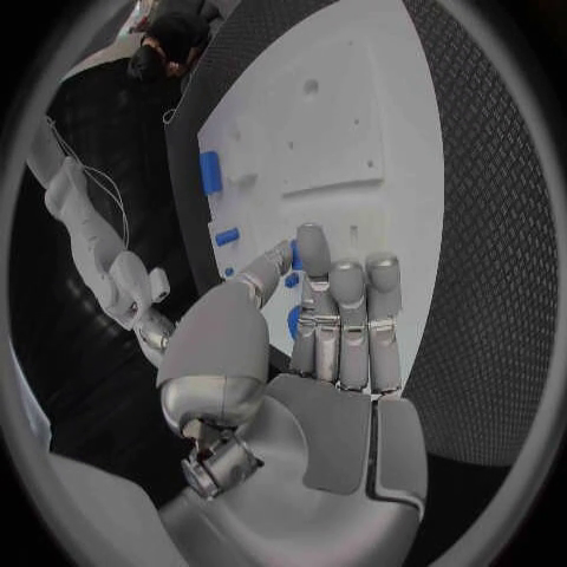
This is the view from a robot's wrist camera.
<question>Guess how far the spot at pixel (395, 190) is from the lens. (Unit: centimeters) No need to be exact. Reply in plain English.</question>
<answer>Seen from the camera, the spot at pixel (395, 190) lies at a depth of 11 centimeters.</answer>
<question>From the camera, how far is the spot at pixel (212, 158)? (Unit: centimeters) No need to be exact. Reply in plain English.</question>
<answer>The camera is separated from the spot at pixel (212, 158) by 23 centimeters.</answer>
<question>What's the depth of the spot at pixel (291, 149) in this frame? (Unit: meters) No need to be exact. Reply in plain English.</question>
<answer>Along the camera's viewing axis, the spot at pixel (291, 149) is 0.15 meters out.</answer>
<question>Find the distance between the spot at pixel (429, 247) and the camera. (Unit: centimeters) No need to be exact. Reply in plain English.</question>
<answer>The spot at pixel (429, 247) sits 10 centimeters from the camera.</answer>
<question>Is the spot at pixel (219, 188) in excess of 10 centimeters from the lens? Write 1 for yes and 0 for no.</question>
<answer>1</answer>
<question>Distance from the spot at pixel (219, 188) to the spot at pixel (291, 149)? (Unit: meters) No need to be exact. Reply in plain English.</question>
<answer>A string stretched from the spot at pixel (291, 149) to the spot at pixel (219, 188) would measure 0.17 meters.</answer>
